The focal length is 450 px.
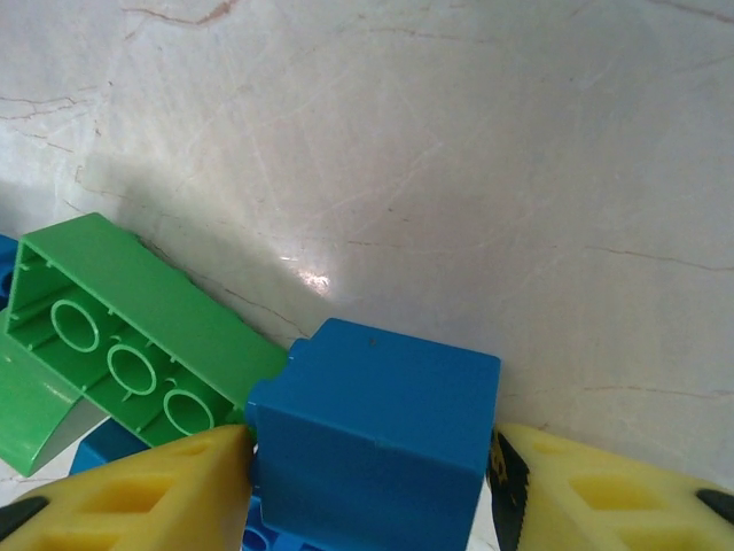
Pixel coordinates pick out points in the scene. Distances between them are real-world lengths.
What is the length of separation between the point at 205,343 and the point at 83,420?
0.194ft

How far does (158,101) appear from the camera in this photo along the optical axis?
9.6cm

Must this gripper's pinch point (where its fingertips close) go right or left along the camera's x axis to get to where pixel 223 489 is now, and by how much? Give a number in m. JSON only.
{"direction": "left", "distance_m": 0.025}

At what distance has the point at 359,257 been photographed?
0.307ft

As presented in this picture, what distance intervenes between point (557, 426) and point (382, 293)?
0.046m

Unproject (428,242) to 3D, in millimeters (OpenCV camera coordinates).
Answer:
(13, -7, 87)

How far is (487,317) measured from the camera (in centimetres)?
8.9

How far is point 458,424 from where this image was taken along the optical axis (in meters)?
0.075

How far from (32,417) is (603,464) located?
128 millimetres

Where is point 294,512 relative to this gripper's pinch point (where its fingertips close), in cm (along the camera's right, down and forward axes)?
(-1.4, 0.9, -0.9)

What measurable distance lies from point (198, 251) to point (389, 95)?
0.058 metres

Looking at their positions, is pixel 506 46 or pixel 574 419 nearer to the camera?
pixel 506 46

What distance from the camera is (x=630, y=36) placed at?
65 mm

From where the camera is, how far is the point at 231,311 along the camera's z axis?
11.2 cm

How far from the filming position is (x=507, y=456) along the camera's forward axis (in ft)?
0.260

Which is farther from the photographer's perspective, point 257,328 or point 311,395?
point 257,328

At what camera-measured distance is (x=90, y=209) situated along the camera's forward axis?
11.5cm

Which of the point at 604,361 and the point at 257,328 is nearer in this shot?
the point at 604,361

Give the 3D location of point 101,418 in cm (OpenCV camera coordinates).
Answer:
(-7.9, 4.3, 13.5)

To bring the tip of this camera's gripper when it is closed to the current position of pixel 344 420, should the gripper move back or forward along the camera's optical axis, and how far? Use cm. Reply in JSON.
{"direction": "back", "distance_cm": 1.8}

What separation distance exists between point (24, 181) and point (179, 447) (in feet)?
0.294

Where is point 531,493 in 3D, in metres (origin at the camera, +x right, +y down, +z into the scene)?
(0.026, 0.033, 0.069)

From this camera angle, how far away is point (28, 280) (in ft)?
0.322

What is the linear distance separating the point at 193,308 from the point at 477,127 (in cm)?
6.9

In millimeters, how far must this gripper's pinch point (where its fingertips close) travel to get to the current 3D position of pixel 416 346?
23
